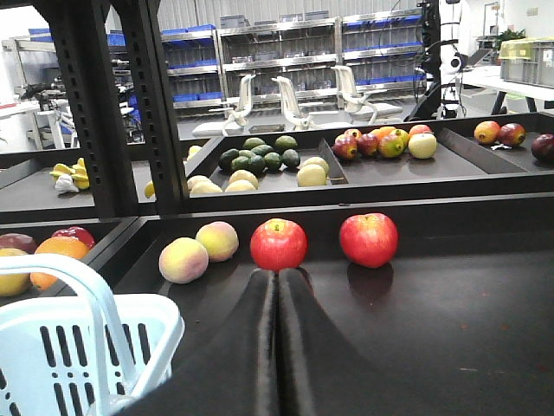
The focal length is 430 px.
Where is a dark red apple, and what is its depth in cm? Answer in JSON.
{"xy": [511, 136], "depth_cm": 133.0}
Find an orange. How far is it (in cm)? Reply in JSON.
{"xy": [61, 244], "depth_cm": 75.0}
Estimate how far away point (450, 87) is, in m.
2.167
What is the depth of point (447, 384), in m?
0.470
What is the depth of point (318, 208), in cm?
82.7
